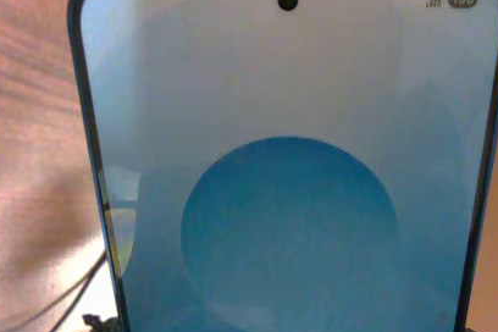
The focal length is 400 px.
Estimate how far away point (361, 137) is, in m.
0.07
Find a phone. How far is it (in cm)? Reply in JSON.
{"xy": [291, 105], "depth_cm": 6.9}
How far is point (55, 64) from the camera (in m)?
0.24
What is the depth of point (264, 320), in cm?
8.4
